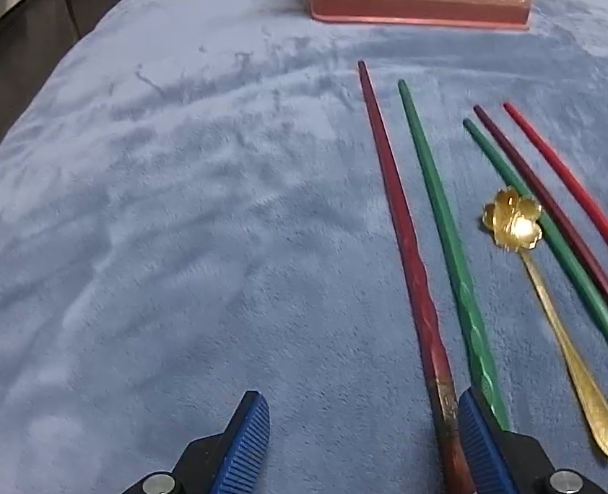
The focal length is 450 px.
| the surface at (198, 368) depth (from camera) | 0.147 meters |
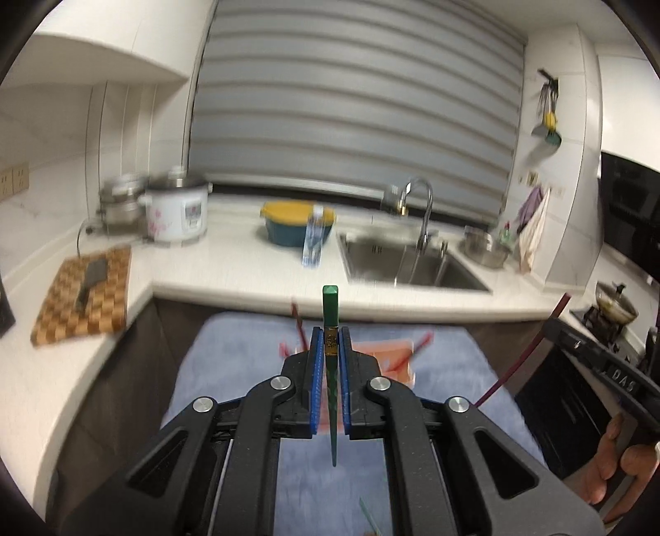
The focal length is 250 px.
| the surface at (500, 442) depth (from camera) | 0.045 meters |
